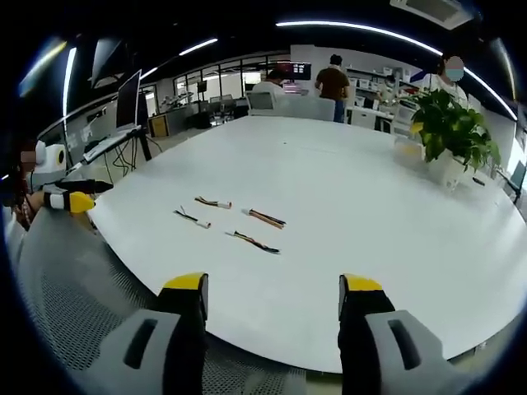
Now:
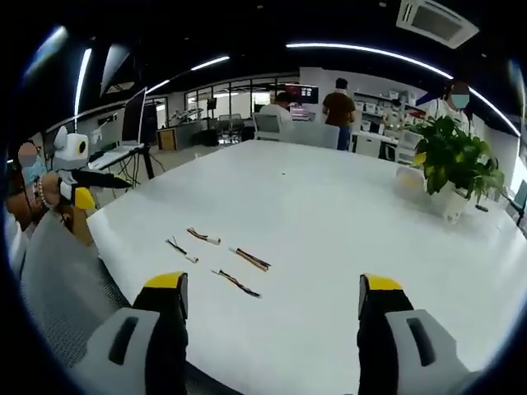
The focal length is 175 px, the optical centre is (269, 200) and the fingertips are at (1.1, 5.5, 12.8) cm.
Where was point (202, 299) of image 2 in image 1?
[219, 262]
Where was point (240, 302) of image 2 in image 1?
[259, 260]
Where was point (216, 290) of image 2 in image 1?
[232, 250]
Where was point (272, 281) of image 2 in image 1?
[289, 237]
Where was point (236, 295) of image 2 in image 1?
[254, 254]
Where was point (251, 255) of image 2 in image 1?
[265, 215]
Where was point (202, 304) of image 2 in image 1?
[219, 267]
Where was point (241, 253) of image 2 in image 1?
[254, 214]
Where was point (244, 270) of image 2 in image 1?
[259, 229]
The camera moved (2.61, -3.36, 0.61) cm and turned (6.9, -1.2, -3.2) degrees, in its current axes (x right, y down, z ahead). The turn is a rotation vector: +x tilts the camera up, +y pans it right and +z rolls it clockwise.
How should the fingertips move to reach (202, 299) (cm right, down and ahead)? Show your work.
Match in image 1: (219, 262)
Lens distortion: too large to triangulate
Depth ≈ 21.0 cm
Right of the camera ≈ -9.6 cm
Down from the camera ≈ 14.2 cm
Offset = (right, down, depth) - fingertips = (-9.6, 14.2, 21.0) - (1.1, 5.5, 12.8) = (-10.7, 8.7, 8.2) cm
Between the fingers? no
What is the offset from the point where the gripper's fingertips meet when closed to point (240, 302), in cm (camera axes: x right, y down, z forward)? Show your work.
Match in image 1: (259, 260)
Lens distortion: too large to triangulate
Depth ≈ 21.2 cm
Right of the camera ≈ -4.0 cm
Down from the camera ≈ 14.2 cm
Offset = (right, down, depth) - fingertips = (-4.0, 14.2, 21.2) - (1.1, 5.5, 12.8) = (-5.1, 8.7, 8.4) cm
Between the fingers? no
